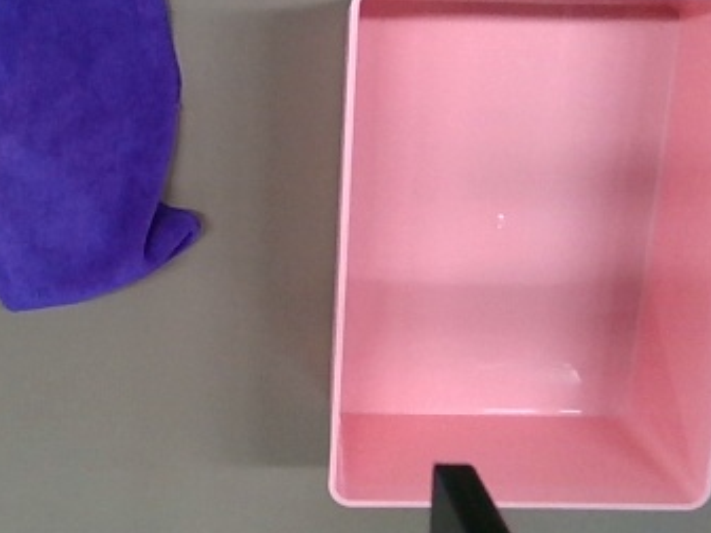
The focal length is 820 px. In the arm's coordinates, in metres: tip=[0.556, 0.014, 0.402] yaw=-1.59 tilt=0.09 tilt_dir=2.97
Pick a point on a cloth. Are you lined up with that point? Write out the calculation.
Cloth: at (70, 123)
Spot straight below the gripper: (238, 149)
Offset right in the picture ≈ -0.112 m
Offset up in the picture ≈ 0.019 m
Picture right, in the arm's axes = (cos(yaw), sin(yaw)) = (cos(-1.59), sin(-1.59)) = (-0.019, -1.000)
Picture up, in the arm's axes = (-sin(yaw), cos(yaw)) = (1.000, -0.019)
Move = offset right * picture right + offset up * picture up = -0.112 * (-0.019, -1.000) + 0.019 * (1.000, -0.019) = (0.021, 0.112) m
New position = tip + move = (0.556, 0.014) + (0.021, 0.112) = (0.577, 0.126) m
Length of the move = sqrt(0.021^2 + 0.112^2) = 0.114 m
Lined up (within 0.02 m)? 0.114 >= 0.02, so no
